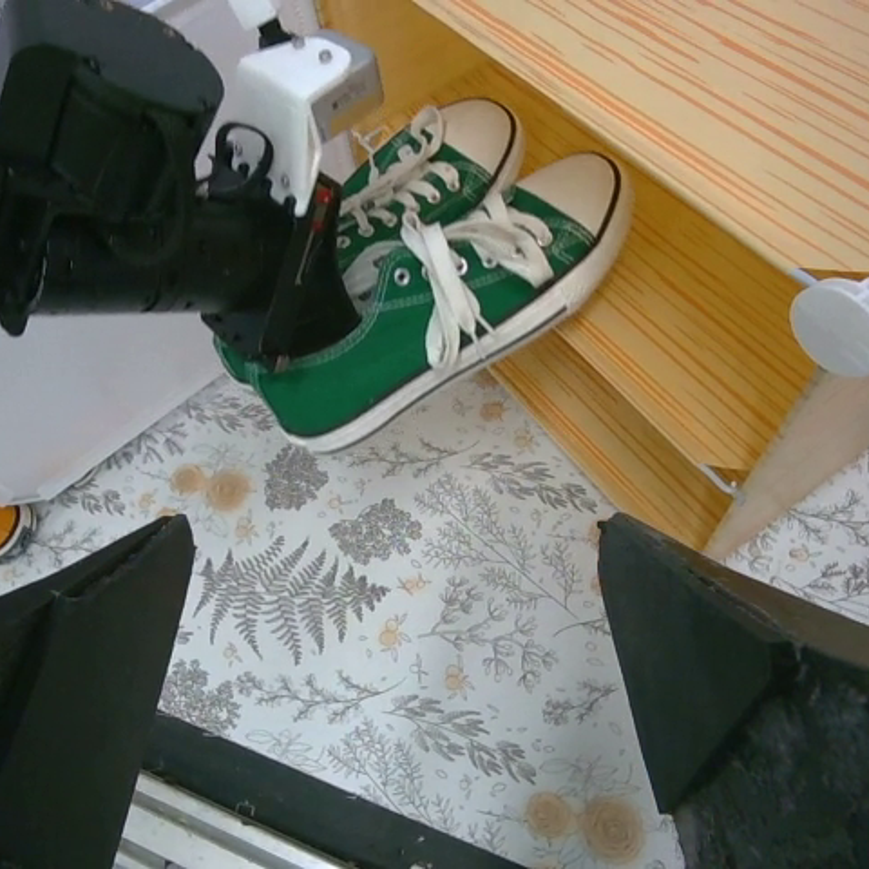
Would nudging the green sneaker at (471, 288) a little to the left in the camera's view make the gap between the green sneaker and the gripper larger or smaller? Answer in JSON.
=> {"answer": "smaller"}
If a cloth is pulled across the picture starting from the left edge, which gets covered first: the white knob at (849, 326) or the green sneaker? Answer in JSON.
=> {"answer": "the green sneaker"}
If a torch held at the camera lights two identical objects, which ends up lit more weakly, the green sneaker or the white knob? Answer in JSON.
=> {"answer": "the green sneaker"}
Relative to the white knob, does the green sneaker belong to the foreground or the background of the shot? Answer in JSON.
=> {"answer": "the background"}
